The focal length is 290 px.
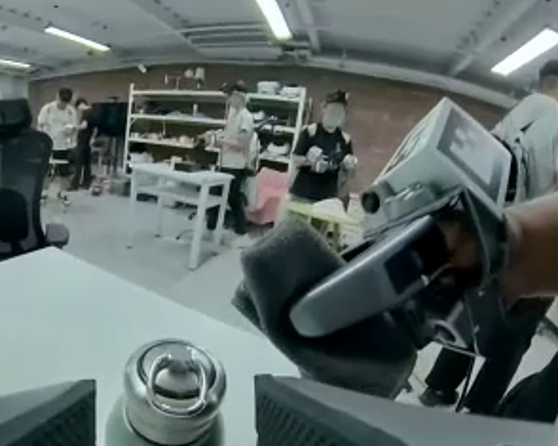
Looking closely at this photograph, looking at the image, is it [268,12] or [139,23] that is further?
[139,23]

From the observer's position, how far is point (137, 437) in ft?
0.350

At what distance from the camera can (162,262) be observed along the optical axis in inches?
90.31

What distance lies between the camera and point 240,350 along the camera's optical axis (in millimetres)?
354

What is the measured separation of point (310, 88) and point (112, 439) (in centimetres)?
481.8

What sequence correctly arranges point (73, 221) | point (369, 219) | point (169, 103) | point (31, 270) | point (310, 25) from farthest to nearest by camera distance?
point (169, 103)
point (310, 25)
point (73, 221)
point (31, 270)
point (369, 219)

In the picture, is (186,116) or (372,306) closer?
(372,306)

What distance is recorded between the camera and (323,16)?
335.5cm

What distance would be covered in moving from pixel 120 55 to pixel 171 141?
2025 millimetres

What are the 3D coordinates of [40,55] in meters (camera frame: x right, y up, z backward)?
(-4.319, 3.479, -3.871)

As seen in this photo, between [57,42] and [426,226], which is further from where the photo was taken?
[57,42]

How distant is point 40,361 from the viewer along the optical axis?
21.7 centimetres

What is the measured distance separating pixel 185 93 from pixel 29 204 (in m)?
3.858

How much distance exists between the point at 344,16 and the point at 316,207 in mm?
2797

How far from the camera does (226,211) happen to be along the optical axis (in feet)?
10.302

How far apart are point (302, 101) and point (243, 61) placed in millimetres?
1329

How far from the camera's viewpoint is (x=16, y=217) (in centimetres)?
88.6

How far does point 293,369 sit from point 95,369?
23.8cm

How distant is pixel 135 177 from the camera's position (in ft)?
7.349

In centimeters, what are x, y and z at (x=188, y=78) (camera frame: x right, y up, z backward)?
(-132.6, 238.0, -425.8)

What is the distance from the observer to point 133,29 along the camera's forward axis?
372.2cm

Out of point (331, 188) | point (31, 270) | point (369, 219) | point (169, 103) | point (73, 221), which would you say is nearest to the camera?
point (369, 219)

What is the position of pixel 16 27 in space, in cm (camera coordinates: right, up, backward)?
(-393.3, 343.1, -287.1)
